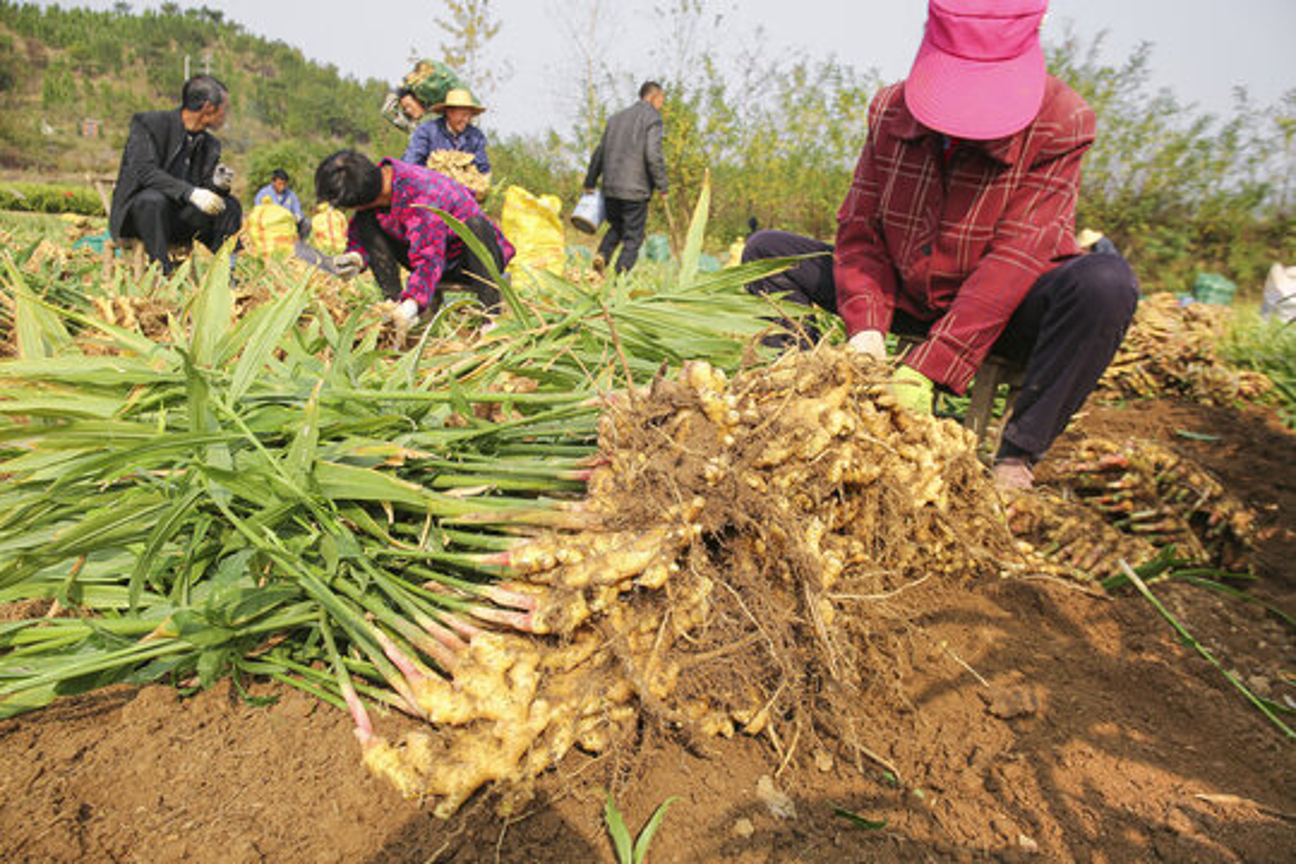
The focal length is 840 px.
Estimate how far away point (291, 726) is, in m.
0.970
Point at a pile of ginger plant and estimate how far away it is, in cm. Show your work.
Location: (709, 577)
Endpoints: (378, 774), (958, 428)
Size in pixels = √((958 - 378)² + (774 - 428)²) = 675 px
True size ≈ 80.6 cm
Depth = focal length × true size / size in pixels = 840 × 80.6 / 675 = 100.3 cm
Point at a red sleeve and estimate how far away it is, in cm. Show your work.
Location: (1009, 260)
Endpoints: (937, 382), (1093, 114)
Size in pixels = √((1093 - 937)² + (382 - 114)²) = 310 px
True size ≈ 55.4 cm
Depth = focal length × true size / size in pixels = 840 × 55.4 / 310 = 150.1 cm
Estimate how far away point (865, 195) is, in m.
1.672
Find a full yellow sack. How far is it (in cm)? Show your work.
Location: (534, 231)
Endpoints: (514, 186), (550, 272)
Size in pixels = √((550 - 514)² + (272 - 186)²) = 93 px
True size ≈ 40.4 cm
Depth = focal length × true size / size in pixels = 840 × 40.4 / 93 = 364.9 cm
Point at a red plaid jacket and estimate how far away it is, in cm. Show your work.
Location: (956, 226)
Endpoints: (853, 334), (1071, 90)
Size in pixels = √((1071 - 853)² + (334 - 90)²) = 327 px
True size ≈ 59.8 cm
Depth = focal length × true size / size in pixels = 840 × 59.8 / 327 = 153.6 cm
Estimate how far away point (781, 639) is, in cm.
98.8
